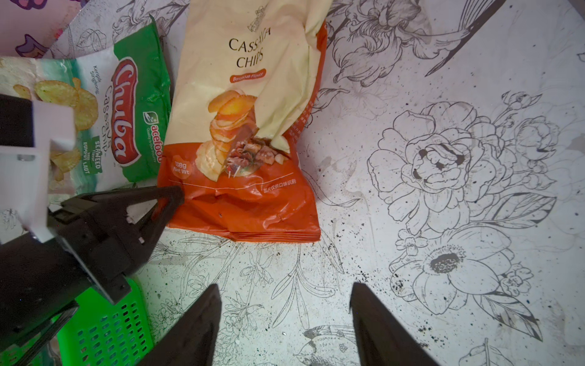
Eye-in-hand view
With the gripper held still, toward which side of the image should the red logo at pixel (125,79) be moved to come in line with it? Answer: Right.
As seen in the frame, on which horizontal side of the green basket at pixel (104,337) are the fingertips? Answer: Right.
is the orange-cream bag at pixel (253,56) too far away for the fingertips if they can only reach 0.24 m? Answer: No.
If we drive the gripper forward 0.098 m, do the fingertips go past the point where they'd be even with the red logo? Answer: No.
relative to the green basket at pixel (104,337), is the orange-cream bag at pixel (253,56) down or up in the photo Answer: Up.
